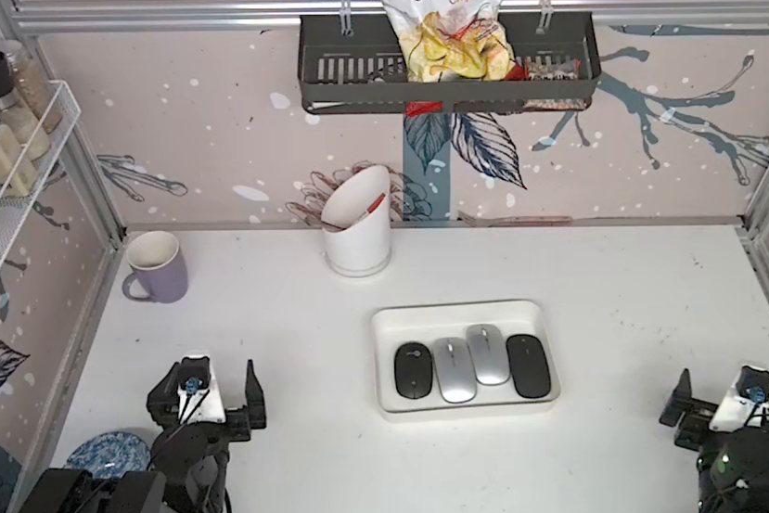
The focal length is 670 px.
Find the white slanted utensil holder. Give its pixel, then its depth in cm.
(357, 222), 105.5 cm
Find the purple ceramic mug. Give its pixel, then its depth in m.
(158, 268), 1.036 m
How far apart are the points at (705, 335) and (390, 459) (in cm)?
53.9
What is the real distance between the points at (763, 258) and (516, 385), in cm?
58.5
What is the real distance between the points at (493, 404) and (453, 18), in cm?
53.1
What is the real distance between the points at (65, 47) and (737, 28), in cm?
100.2
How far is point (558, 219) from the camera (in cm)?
125.9
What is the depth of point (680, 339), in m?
1.07
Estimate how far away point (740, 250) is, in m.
1.19
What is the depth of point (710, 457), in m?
0.78
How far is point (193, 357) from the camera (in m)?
0.76
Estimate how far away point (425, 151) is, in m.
1.17
